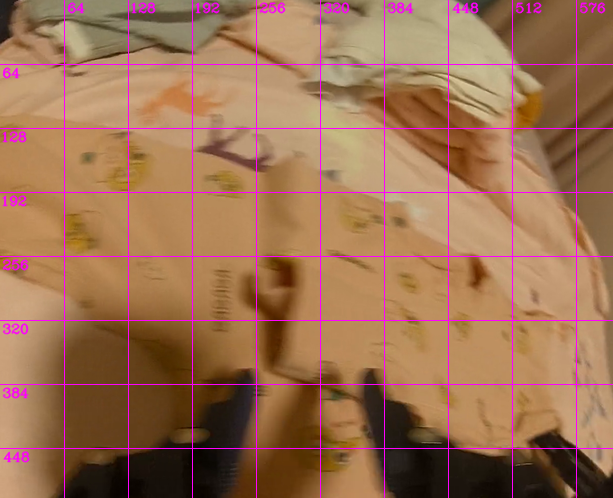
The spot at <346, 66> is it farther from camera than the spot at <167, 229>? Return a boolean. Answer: True
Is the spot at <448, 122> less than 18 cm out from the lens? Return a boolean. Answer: False
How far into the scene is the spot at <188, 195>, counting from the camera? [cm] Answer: 17.9 cm
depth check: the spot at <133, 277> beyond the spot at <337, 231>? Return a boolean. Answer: False
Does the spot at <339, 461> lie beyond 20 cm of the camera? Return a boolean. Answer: False
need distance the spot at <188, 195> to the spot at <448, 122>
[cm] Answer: 33.0 cm
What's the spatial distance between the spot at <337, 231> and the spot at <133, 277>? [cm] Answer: 13.4 cm
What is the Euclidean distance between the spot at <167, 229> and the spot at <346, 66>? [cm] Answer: 29.0 cm
